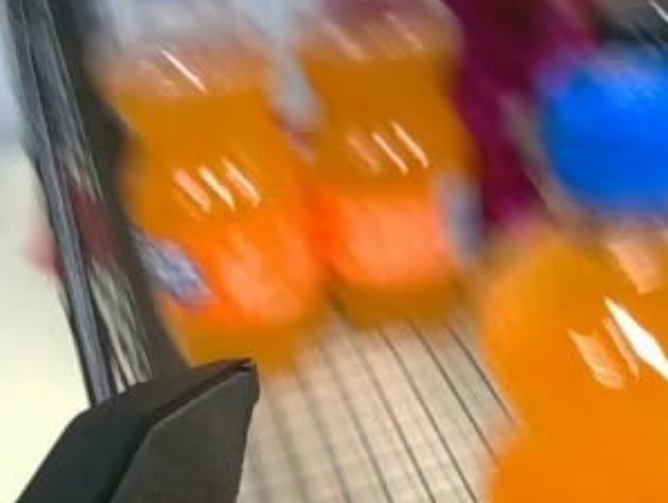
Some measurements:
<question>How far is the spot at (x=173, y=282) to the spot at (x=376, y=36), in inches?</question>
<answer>4.5 inches.</answer>
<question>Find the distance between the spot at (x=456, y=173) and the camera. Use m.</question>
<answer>0.338 metres.</answer>
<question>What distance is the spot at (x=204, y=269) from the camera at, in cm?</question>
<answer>32.7 centimetres.</answer>
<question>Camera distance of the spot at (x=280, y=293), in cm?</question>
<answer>33.5 centimetres.</answer>
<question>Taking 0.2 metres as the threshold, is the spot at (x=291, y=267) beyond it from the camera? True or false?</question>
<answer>True.</answer>
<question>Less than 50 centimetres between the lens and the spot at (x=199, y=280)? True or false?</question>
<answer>True.</answer>
